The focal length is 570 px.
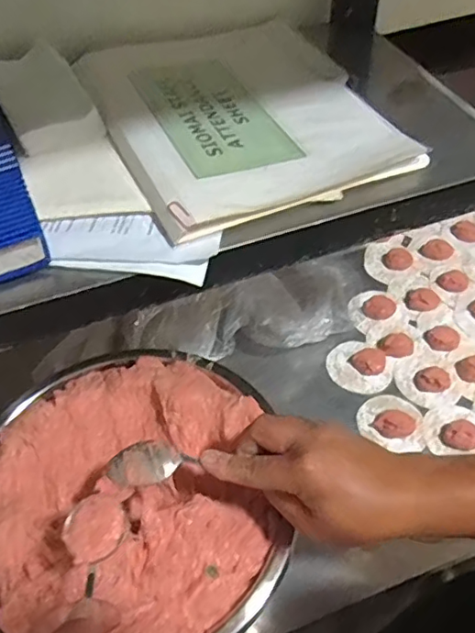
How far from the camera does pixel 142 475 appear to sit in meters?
0.421

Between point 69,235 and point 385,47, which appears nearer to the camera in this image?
point 69,235

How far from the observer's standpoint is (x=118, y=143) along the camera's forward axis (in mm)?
488

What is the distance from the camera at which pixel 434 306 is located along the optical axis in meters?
0.743

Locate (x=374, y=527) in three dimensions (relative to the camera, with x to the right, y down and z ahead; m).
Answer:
(0.095, 0.146, 0.389)

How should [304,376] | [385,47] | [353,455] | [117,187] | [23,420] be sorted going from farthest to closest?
1. [304,376]
2. [385,47]
3. [23,420]
4. [117,187]
5. [353,455]

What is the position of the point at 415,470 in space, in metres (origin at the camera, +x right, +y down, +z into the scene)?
(0.126, 0.108, 0.397)

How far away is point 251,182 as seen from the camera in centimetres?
44.1

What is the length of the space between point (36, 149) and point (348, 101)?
283 millimetres

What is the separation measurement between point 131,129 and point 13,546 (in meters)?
0.349

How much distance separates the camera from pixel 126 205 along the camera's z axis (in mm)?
441

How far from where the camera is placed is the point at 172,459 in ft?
1.420

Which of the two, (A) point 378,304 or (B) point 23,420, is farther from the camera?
(A) point 378,304

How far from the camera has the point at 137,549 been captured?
42.8cm

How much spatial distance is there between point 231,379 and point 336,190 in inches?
8.39

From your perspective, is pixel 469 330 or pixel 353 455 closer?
pixel 353 455

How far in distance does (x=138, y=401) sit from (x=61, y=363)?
0.179 meters

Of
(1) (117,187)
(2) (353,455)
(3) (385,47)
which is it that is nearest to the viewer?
(2) (353,455)

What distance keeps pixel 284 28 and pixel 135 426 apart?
0.430m

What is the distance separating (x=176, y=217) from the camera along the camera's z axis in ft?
1.343

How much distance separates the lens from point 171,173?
43.9 cm

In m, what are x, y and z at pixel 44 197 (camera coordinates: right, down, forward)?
(-0.153, -0.094, 0.453)

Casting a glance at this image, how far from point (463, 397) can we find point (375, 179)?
338 mm
